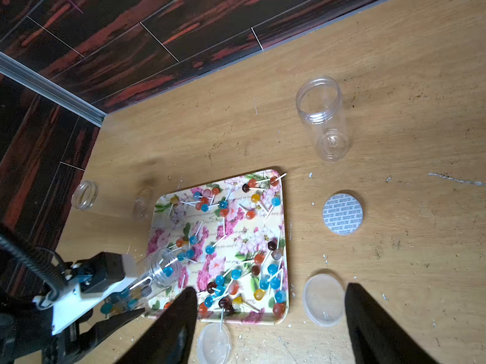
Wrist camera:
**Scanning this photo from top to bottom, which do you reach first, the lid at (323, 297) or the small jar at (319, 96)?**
the small jar

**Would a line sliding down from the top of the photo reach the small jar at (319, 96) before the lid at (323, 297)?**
yes

